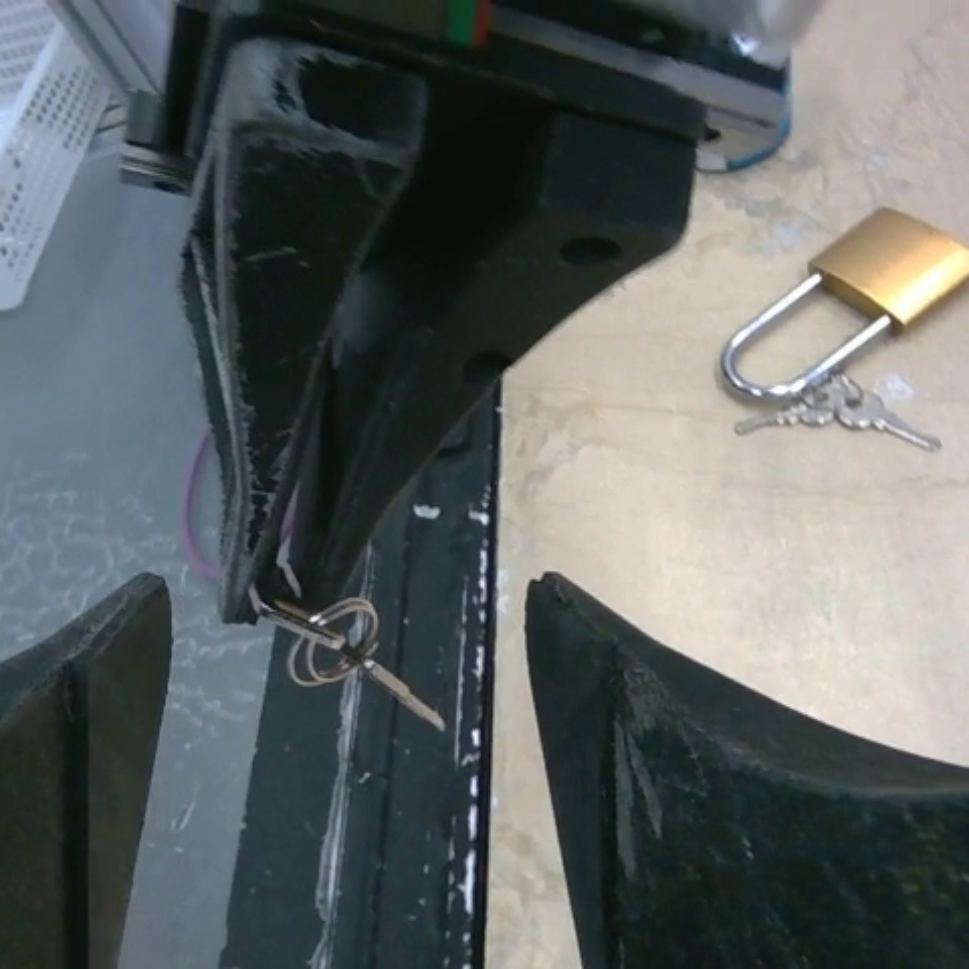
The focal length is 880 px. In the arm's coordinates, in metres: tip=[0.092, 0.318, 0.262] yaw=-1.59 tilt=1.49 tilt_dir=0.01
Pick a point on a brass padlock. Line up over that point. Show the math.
Brass padlock: at (897, 263)
Where the gripper would land: (612, 864)
Error right in the image ≈ 0.173 m
Error up in the image ≈ 0.242 m
Image right, in the arm's axes = (cos(yaw), sin(yaw)) = (cos(-1.59), sin(-1.59)) = (-0.019, -1.000)
Image up, in the arm's axes = (-sin(yaw), cos(yaw)) = (1.000, -0.019)
Move = error right × image right + error up × image up = 0.173 × (-0.019, -1.000) + 0.242 × (1.000, -0.019) = (0.239, -0.178) m
Goal = tip + move = (0.092, 0.318) + (0.239, -0.178) = (0.331, 0.140) m
Length of the move = √(0.239² + (-0.178)²) = 0.298 m
Lined up to begin with (within 0.02 m)? 0.298 ≥ 0.02, so no
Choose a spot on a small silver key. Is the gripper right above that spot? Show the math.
Small silver key: at (867, 414)
Where the gripper would land: (612, 864)
Error right in the image ≈ 0.142 m
Error up in the image ≈ 0.176 m
Image right, in the arm's axes = (cos(yaw), sin(yaw)) = (cos(-1.59), sin(-1.59)) = (-0.019, -1.000)
Image up, in the arm's axes = (-sin(yaw), cos(yaw)) = (1.000, -0.019)
Move = error right × image right + error up × image up = 0.142 × (-0.019, -1.000) + 0.176 × (1.000, -0.019) = (0.173, -0.145) m
Goal = tip + move = (0.092, 0.318) + (0.173, -0.145) = (0.265, 0.173) m
Length of the move = √(0.173² + (-0.145)²) = 0.226 m
Lined up (within 0.02 m)? 0.226 ≥ 0.02, so no
